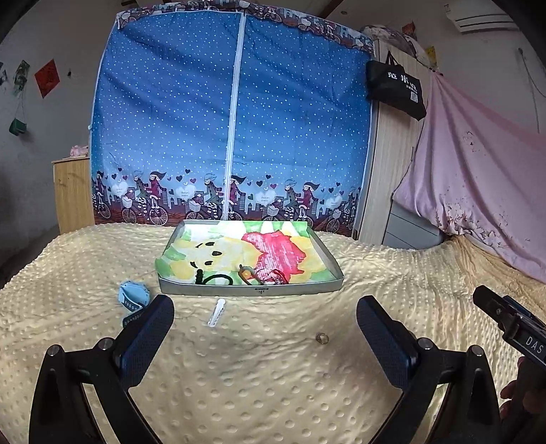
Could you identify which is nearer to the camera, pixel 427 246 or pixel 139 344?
pixel 139 344

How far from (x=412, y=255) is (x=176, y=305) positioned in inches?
29.01

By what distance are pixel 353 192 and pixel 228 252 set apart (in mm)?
913

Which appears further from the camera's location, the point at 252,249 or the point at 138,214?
the point at 138,214

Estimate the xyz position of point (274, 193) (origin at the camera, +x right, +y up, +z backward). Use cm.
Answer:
(0.9, 13.7, -104.1)

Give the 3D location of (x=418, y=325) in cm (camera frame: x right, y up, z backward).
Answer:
(28.0, -19.0, -31.5)

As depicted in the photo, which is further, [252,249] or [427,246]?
[427,246]

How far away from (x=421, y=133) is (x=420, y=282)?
1222 mm

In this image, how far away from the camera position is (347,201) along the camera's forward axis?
1.158 meters

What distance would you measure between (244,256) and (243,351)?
0.254 metres

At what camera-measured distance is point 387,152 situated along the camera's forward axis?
3.927 ft

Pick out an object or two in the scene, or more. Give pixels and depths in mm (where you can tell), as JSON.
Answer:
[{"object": "blue ornament", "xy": [132, 296], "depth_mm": 284}, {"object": "small ring", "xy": [321, 338]}, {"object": "blue fabric wardrobe", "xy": [233, 129], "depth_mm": 933}, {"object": "cream dotted blanket", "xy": [269, 385], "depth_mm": 204}, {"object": "white hair clip", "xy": [216, 313], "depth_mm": 308}, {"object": "grey tray", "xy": [249, 289], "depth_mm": 355}]

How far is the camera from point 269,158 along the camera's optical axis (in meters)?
0.996

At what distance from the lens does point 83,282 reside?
28.8cm

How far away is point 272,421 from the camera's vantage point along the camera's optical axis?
159 millimetres

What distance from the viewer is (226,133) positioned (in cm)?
93.2

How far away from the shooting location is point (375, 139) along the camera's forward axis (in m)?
1.161

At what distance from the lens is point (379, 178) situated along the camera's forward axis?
1242 millimetres
